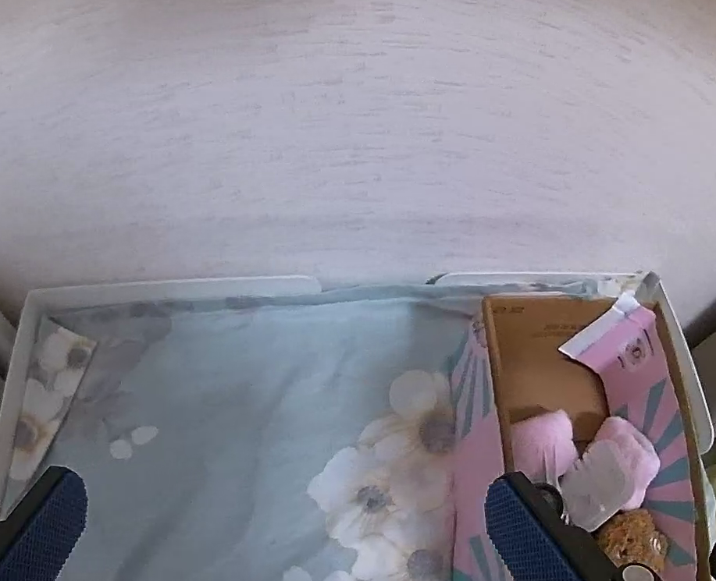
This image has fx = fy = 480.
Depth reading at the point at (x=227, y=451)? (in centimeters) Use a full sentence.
Looking through the camera, the point at (x=227, y=451) is about 34.7 cm away.
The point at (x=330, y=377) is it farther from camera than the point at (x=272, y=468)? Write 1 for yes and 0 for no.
1
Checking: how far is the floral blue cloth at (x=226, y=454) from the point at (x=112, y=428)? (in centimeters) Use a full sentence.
Going straight from the floral blue cloth at (x=226, y=454) to the point at (x=112, y=428) covers 9.9 cm.
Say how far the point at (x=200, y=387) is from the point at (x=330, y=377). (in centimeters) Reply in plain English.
Straight-line distance, the point at (x=200, y=387) to the point at (x=330, y=377): 11.0 cm.
